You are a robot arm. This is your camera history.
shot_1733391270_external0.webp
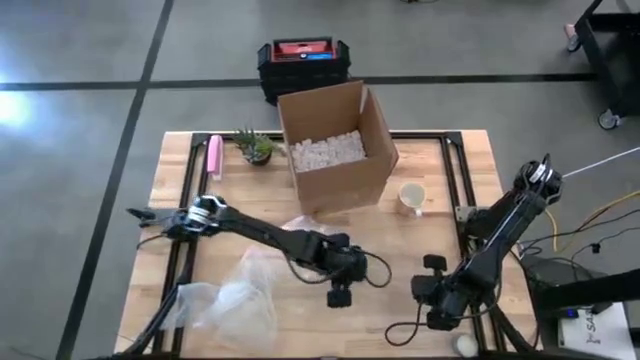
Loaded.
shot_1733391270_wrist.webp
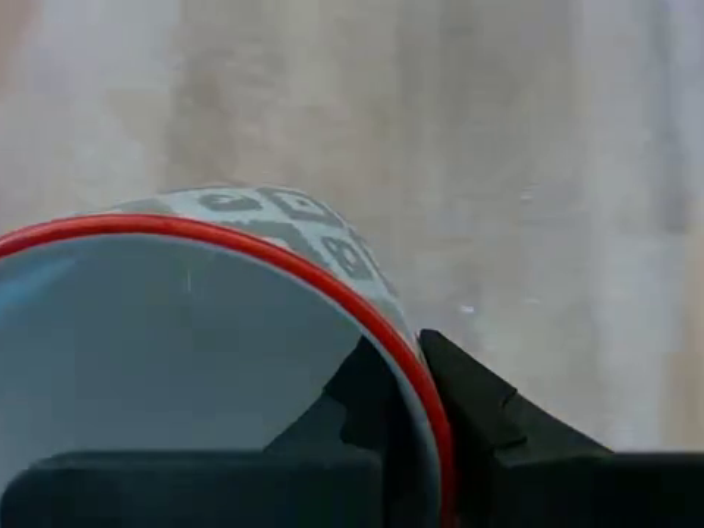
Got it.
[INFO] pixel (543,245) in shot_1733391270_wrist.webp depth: 22.6cm.
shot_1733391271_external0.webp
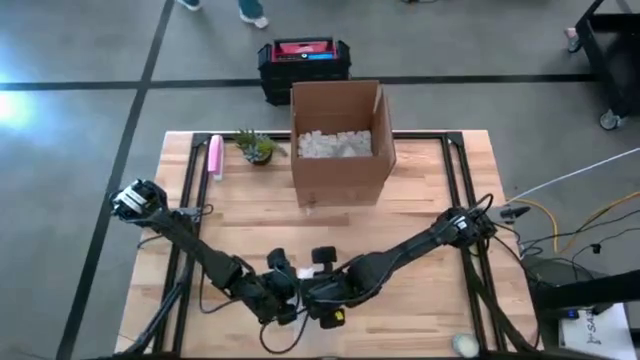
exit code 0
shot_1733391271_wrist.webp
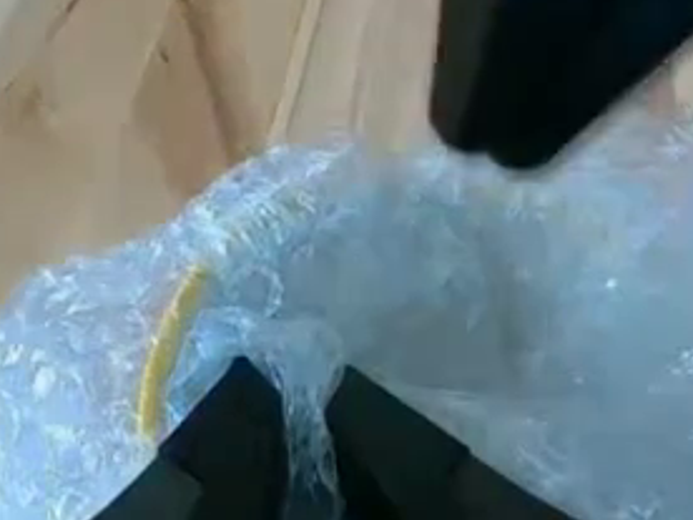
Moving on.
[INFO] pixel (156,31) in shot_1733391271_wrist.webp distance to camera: 28.3cm.
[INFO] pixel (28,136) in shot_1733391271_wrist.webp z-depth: 24.8cm.
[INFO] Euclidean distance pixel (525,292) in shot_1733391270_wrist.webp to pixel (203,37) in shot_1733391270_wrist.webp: 19.9cm.
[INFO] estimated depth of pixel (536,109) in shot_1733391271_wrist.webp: 8.6cm.
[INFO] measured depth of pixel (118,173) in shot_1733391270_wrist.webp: 22.3cm.
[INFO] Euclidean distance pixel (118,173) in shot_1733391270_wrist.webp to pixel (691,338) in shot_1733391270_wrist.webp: 28.3cm.
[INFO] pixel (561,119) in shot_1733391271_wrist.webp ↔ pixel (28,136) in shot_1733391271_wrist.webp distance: 20.4cm.
